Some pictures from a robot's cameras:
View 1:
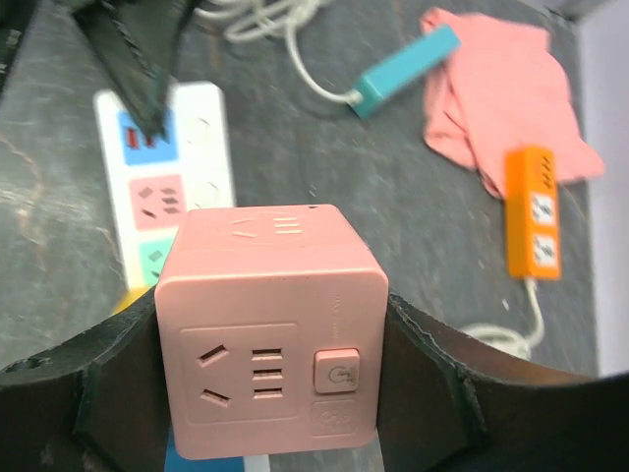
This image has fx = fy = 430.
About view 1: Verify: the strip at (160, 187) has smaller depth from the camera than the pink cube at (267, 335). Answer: No
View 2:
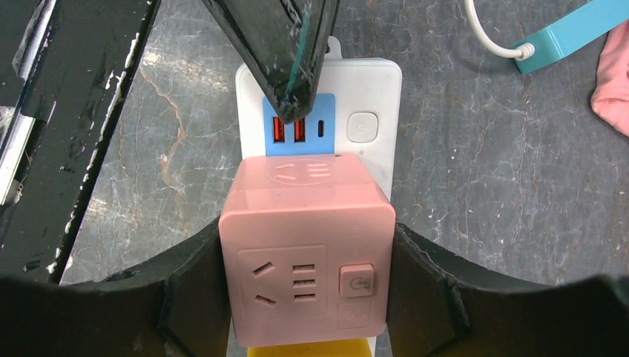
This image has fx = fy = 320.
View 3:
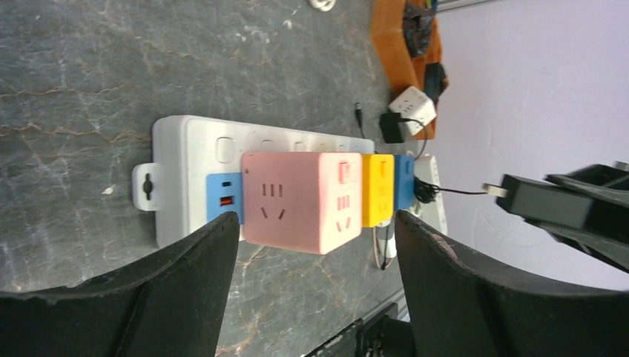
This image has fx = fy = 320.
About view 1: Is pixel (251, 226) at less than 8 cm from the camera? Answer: No
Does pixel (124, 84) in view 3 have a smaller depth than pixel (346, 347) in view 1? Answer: No
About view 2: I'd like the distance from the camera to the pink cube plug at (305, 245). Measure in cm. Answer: 10.7 cm
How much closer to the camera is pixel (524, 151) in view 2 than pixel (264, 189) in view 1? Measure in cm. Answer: 9.2 cm
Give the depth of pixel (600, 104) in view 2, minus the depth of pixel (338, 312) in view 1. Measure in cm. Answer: 21.9 cm
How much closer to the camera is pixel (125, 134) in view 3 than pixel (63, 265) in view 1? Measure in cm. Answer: 15.4 cm
